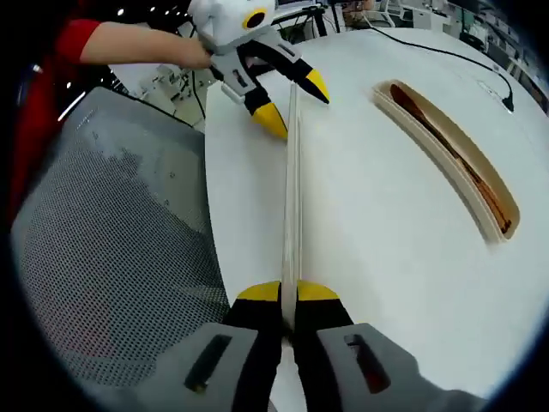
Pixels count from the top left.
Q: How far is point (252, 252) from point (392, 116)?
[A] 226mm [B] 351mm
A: [A] 226mm
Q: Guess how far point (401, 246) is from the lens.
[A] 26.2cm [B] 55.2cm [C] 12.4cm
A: [C] 12.4cm
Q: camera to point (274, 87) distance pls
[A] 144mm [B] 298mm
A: [B] 298mm
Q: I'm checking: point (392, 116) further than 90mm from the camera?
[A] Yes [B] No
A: [A] Yes
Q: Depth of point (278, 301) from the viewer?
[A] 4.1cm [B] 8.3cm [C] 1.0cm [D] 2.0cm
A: [B] 8.3cm
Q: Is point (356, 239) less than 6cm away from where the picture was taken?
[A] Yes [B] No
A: [B] No
